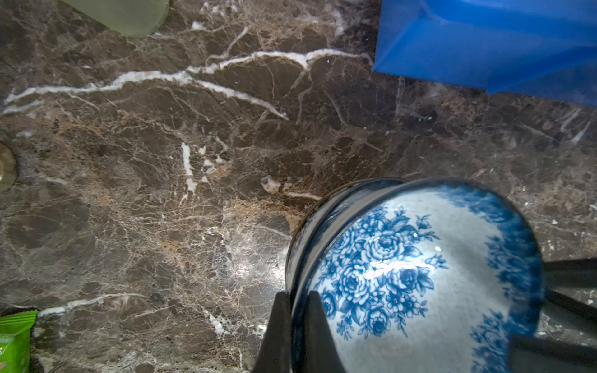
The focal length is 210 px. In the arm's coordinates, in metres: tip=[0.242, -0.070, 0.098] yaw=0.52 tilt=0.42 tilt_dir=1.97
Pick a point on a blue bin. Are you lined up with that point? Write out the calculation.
Blue bin: pixel (508, 45)
Spot straight below the gripper: (293, 308)
Error right in the picture ≈ 0.120 m
Error up in the picture ≈ 0.123 m
Picture right, in the arm's axes = (cos(yaw), sin(yaw)) = (cos(0.52), sin(0.52)) = (0.868, 0.497)
Picture up, in the arm's axes = (-sin(yaw), cos(yaw)) = (-0.497, 0.868)
Move = error right · picture right + error up · picture up = 0.120 · (0.868, 0.497) + 0.123 · (-0.497, 0.868) = (0.043, 0.166) m
Goal = tip + move = (0.242, -0.070) + (0.043, 0.166) = (0.285, 0.096) m
Length of the move = √(0.043² + 0.166²) = 0.171 m
Lined up (within 0.02 m)? 0.171 ≥ 0.02, so no
